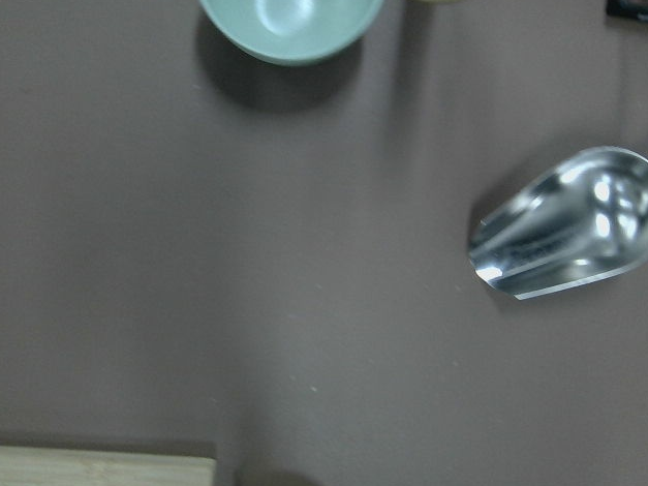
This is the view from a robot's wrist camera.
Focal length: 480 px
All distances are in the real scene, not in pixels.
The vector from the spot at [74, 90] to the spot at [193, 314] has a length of 0.20 m.
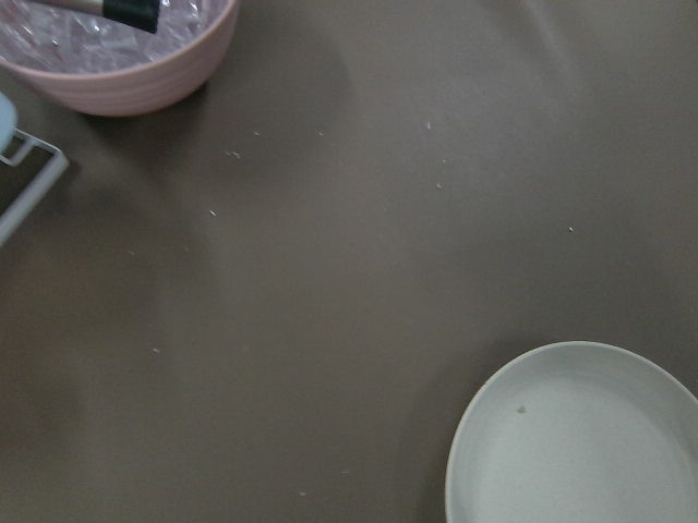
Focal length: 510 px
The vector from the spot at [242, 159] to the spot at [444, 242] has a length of 0.16 m.
